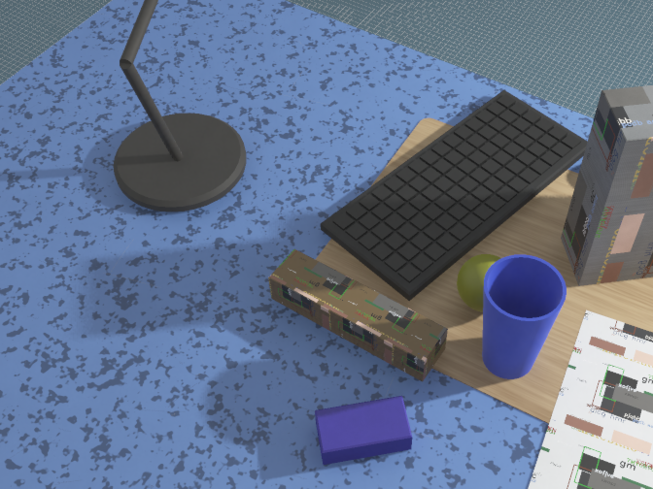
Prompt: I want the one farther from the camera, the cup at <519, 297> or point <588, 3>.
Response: point <588, 3>

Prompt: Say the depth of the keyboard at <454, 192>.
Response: approximately 93 cm

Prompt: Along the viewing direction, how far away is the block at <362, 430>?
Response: approximately 75 cm

